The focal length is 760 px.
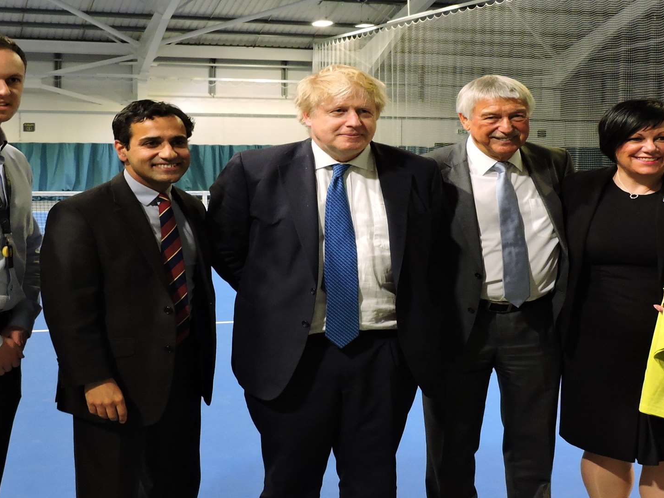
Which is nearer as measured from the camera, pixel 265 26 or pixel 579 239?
pixel 579 239

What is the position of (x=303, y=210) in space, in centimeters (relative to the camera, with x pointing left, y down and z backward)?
(8, -11, -224)

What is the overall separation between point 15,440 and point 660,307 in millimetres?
3171

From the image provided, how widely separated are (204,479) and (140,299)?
1549 millimetres

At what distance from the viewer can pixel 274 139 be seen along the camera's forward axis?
19.7m

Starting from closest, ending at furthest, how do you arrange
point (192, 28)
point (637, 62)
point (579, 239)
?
point (579, 239), point (637, 62), point (192, 28)

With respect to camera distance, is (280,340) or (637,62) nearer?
(280,340)

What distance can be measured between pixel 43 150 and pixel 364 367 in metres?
17.2

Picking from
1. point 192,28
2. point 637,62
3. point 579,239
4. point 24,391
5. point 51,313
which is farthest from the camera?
point 192,28

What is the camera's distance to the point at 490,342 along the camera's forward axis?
2.61 m

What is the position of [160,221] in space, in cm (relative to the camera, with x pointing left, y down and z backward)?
(52, -8, -233)

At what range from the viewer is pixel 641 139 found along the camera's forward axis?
8.08ft

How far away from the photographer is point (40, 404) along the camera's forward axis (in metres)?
4.56

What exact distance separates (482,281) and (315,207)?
683 mm

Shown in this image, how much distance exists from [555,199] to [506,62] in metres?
9.14

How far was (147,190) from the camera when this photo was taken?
2340 mm

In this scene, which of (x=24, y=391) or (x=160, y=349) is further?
(x=24, y=391)

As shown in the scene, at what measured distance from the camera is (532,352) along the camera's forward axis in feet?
8.53

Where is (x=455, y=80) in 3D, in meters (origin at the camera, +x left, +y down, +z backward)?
(-1.89, -2.57, -11.65)

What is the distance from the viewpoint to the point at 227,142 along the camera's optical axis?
19.3m

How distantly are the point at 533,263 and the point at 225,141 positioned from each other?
1723cm

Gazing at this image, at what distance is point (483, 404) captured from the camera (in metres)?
2.72

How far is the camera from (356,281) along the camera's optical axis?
7.29 ft
